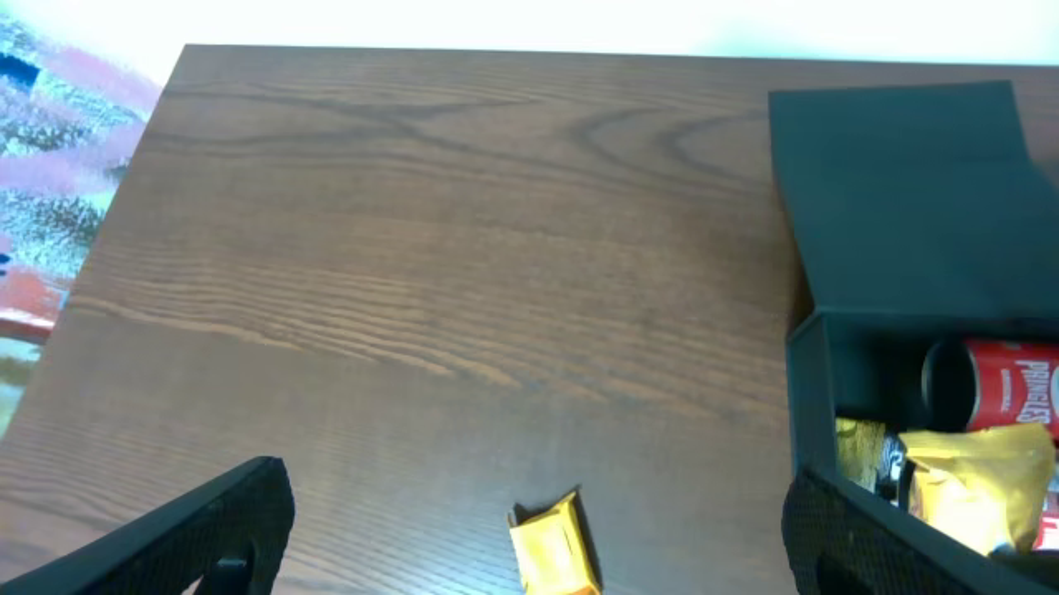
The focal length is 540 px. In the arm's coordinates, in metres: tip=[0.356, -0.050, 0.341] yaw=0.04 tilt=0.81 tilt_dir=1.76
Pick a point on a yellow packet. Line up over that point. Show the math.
Yellow packet: pixel (983, 470)
Spot straight below the gripper: (598, 487)
Offset right in the image ~ 0.181 m
Offset up in the image ~ 0.010 m
Image right, in the arm's axes = (cos(yaw), sin(yaw)) = (cos(0.04), sin(0.04)) = (0.999, 0.040)
Image up, in the arm's axes = (-sin(yaw), cos(yaw)) = (-0.040, 0.999)
Move = offset right * image right + offset up * image up = 0.181 * (0.999, 0.040) + 0.010 * (-0.040, 0.999) = (0.180, 0.017) m
Target = tip + move = (0.356, -0.050) + (0.180, 0.017) = (0.536, -0.033) m
Length of the move = sqrt(0.180**2 + 0.017**2) = 0.181 m
Lined up already (within 0.02 m)? 0.181 >= 0.02, so no
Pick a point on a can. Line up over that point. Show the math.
Can: pixel (990, 379)
Spot straight below the gripper: (598, 487)
Offset right in the image ~ 0.250 m
Offset up in the image ~ 0.067 m
Image right, in the arm's axes = (cos(yaw), sin(yaw)) = (cos(0.04), sin(0.04)) = (0.999, 0.040)
Image up, in the arm's axes = (-sin(yaw), cos(yaw)) = (-0.040, 0.999)
Move = offset right * image right + offset up * image up = 0.250 * (0.999, 0.040) + 0.067 * (-0.040, 0.999) = (0.247, 0.077) m
Target = tip + move = (0.356, -0.050) + (0.247, 0.077) = (0.603, 0.027) m
Length of the move = sqrt(0.247**2 + 0.077**2) = 0.259 m
Lined up already (within 0.02 m)? 0.259 >= 0.02, so no
